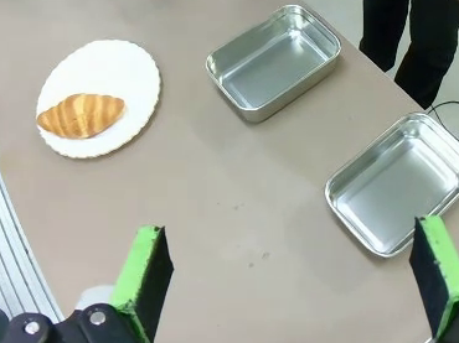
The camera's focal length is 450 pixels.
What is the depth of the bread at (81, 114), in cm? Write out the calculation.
Physical span: about 6.8 cm
Opposite edges: (81, 94), (81, 138)
Span in pixels = 138 - 94 = 44 px
Depth = focal length * physical span / span in pixels = 450 * 6.8 / 44 = 69.5 cm
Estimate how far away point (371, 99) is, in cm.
65.9
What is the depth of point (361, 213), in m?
0.577
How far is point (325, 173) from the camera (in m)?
0.610
